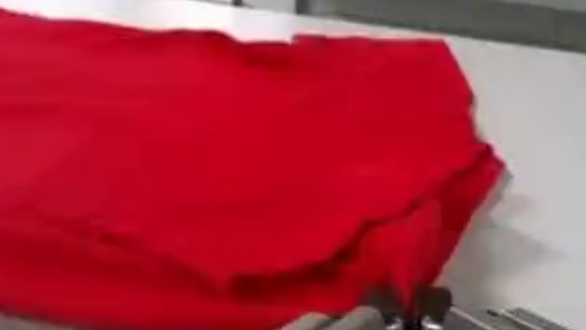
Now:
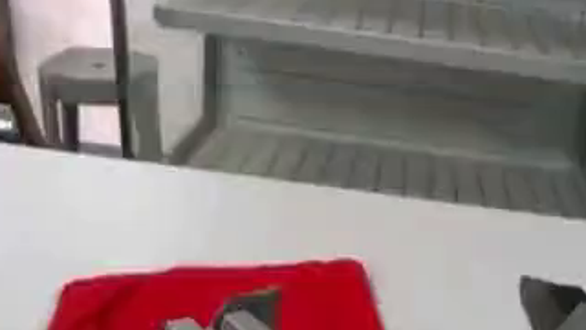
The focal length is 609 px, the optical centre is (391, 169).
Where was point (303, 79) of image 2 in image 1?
[378, 23]
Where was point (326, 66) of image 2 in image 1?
[399, 12]
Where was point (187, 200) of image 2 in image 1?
[320, 31]
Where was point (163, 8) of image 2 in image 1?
out of view
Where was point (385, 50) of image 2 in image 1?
out of view
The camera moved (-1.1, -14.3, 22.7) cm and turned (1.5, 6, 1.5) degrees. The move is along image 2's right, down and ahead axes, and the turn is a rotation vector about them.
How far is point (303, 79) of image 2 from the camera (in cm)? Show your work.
Same point in image 1: (378, 23)
Lens distortion: small
Corrected for the turn = (378, 23) rotated by (-1.5, -6, -1.5) degrees = (310, 40)
Parallax in y = 40 - 79 = -39 px
Pixels from centre = 40 - 169 = -129 px
Depth = (focal length * move down - pixels from centre * move ahead) / parallax = (609 * (-14.3) - (-129) * 22.7) / (-39) = (-8708.7 - (-2928.3)) / (-39) = -5780.4 / (-39) = 148.2 cm
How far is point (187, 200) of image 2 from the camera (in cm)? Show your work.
Same point in image 1: (320, 31)
Lens distortion: small
Corrected for the turn = (320, 31) rotated by (-1.5, -6, -1.5) degrees = (251, 48)
Parallax in y = 48 - 200 = -152 px
Pixels from centre = 48 - 169 = -121 px
Depth = (focal length * move down - pixels from centre * move ahead) / parallax = (609 * (-14.3) - (-121) * 22.7) / (-152) = (-8708.7 - (-2746.7)) / (-152) = -5962 / (-152) = 39.2 cm
